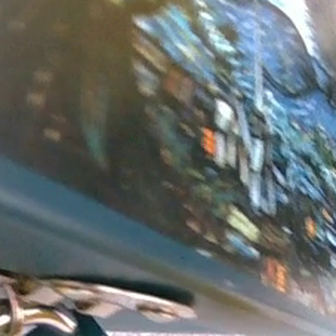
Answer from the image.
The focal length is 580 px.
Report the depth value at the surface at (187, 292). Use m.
0.065 metres.
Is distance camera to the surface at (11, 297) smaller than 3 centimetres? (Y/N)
N.
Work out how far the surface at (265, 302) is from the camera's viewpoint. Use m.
0.073 metres.
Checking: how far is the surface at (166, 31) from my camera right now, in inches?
2.4 inches.
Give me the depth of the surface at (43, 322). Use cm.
7.5 centimetres.
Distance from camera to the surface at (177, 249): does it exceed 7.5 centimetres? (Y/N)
N.
